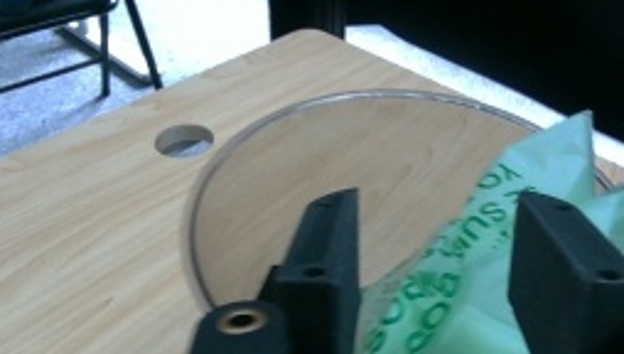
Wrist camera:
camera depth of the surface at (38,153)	47.9 cm
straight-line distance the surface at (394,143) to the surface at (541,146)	10.2 cm
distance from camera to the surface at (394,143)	26.1 cm
